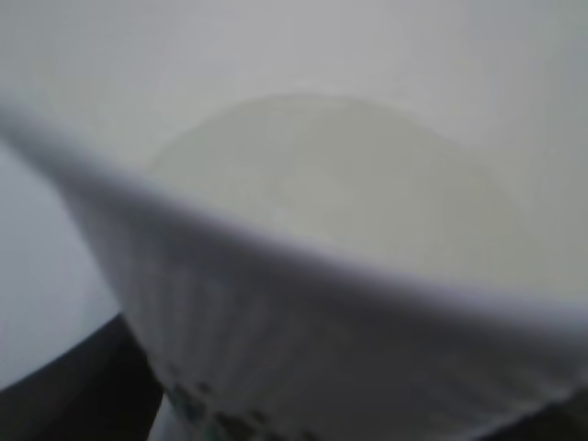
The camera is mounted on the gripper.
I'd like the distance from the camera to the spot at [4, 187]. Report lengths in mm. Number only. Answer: 182
